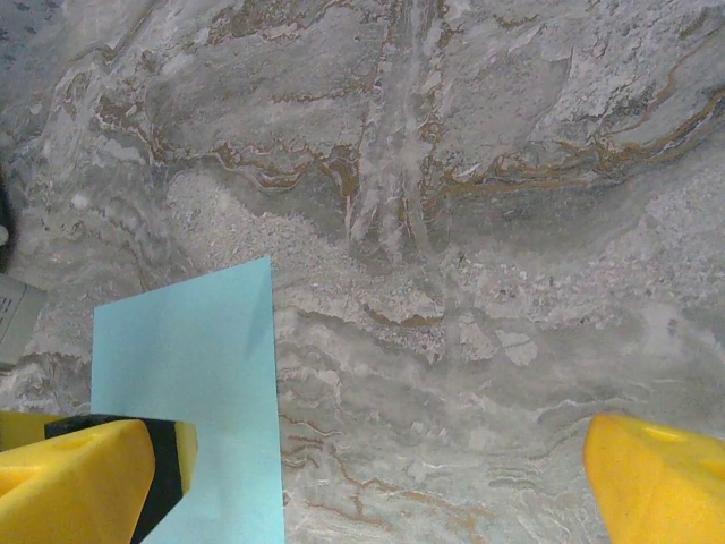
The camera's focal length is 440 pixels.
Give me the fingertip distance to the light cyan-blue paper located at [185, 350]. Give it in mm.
Around 220 millimeters
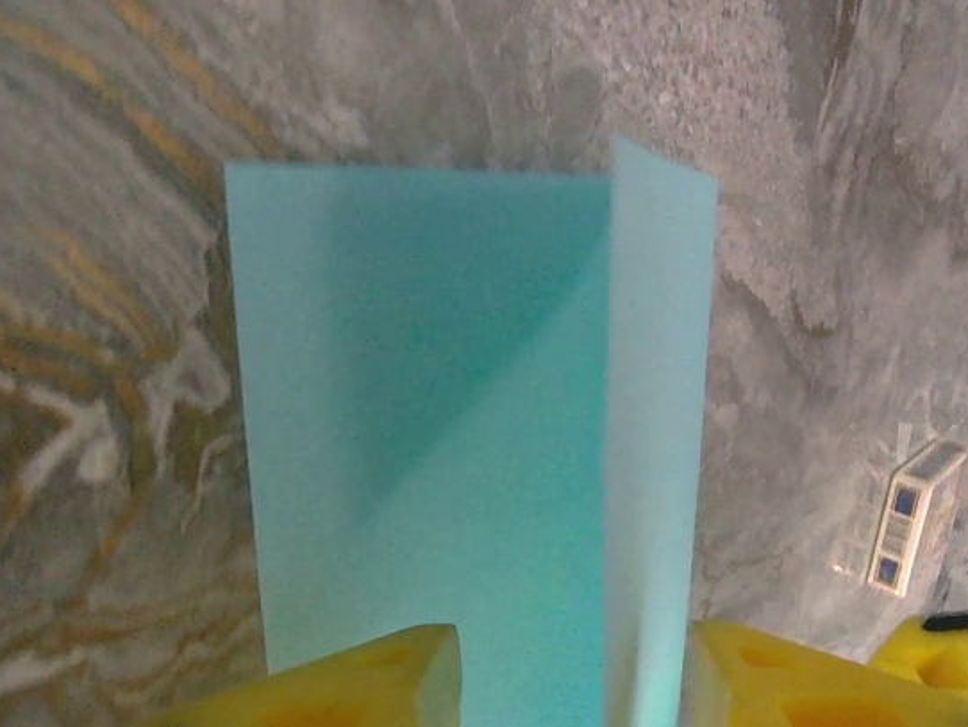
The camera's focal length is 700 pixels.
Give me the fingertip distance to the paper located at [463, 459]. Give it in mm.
Around 31 millimeters
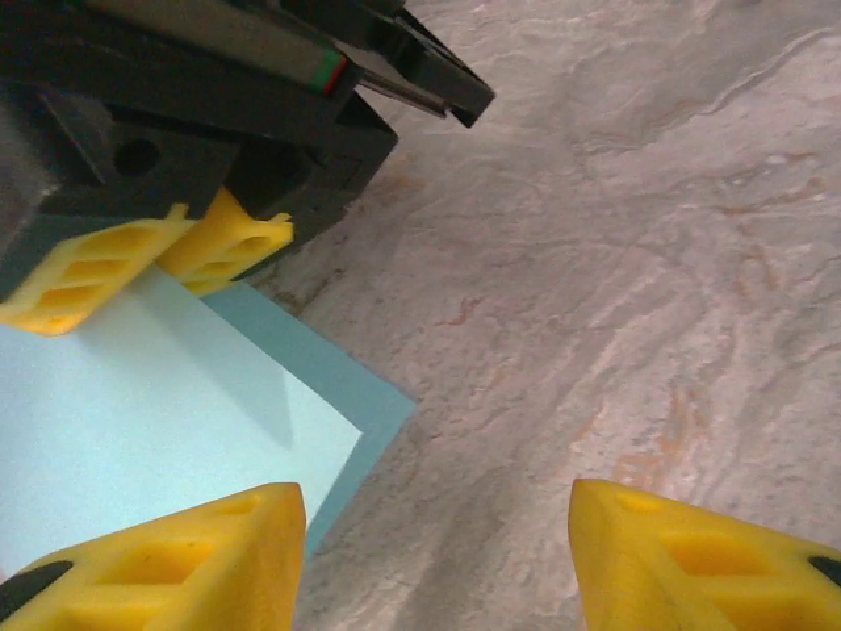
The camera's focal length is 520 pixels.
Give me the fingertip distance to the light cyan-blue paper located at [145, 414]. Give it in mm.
Around 69 millimeters
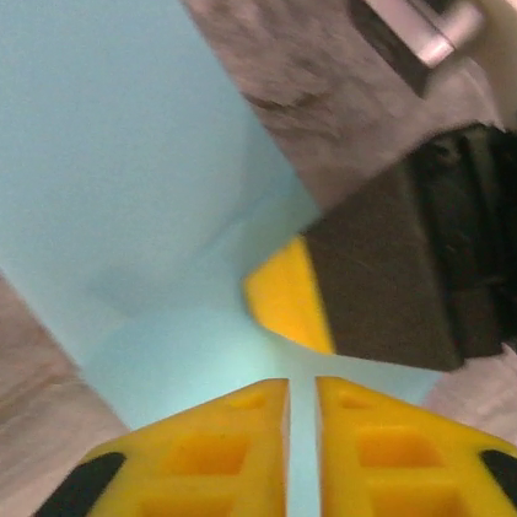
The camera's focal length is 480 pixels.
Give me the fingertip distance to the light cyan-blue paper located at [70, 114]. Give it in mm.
Around 111 millimeters
